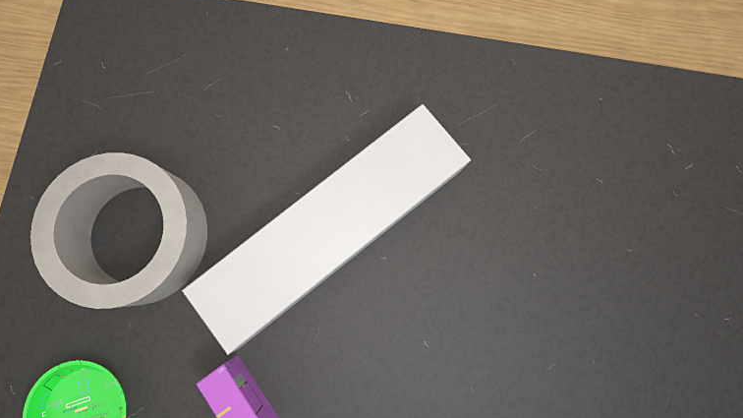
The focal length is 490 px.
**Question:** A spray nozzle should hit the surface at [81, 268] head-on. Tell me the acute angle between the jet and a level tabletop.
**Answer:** 0 deg

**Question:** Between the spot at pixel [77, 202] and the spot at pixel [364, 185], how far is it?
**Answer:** 21 centimetres

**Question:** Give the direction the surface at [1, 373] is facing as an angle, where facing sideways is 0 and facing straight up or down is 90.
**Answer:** 90 deg

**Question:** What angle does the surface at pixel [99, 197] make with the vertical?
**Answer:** 0 deg

